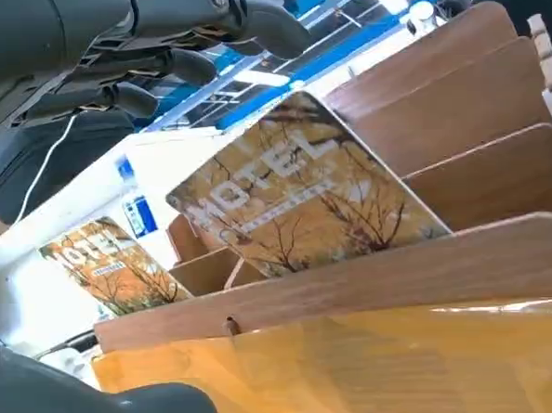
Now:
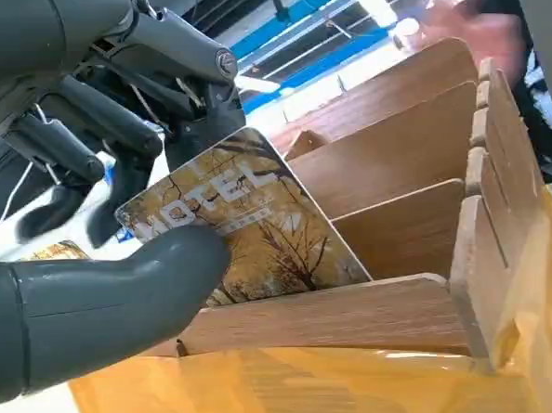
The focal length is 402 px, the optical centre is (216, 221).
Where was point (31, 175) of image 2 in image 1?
[46, 173]
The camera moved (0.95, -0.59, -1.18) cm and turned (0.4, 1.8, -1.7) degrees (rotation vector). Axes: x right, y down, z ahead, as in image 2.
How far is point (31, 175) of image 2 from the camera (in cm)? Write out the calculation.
Same point in image 1: (46, 173)
Lens distortion: small
Corrected for the turn = (46, 173) rotated by (-0.4, -1.8, 1.7) degrees = (33, 170)
Shift in y = 170 − 175 = -5 px, too small to triangulate
Estimated depth ≈ 62.9 cm
